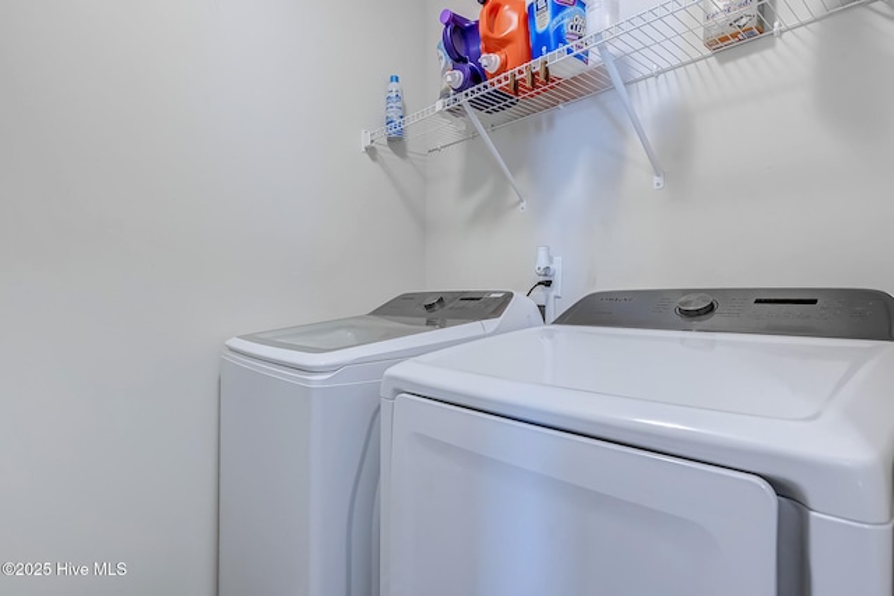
Q: Looking at this photo, what's the depth of the washer control panel at (447, 306) in m?
A: Approximately 1.57m
Q: Looking at this photo, what's the depth of the shelf support arm at (632, 112) in m?
A: Approximately 1.34m
Q: Looking at this photo, what's the depth of the washer lid at (377, 331) in m?
A: Approximately 1.37m
Q: Looking at this photo, what's the depth of the detergent bottle at (461, 52) in m?
A: Approximately 1.61m
Q: open gripper how much for the shelf support arm at (632, 112) in m?
A: Approximately 0.02m
Q: Along whichever side is longest, how long is the washer lid at (377, 331) in m?
A: Approximately 0.70m
Q: need distance the detergent bottle at (461, 52) to the washer control panel at (447, 306)
Answer in m.
A: Approximately 0.75m
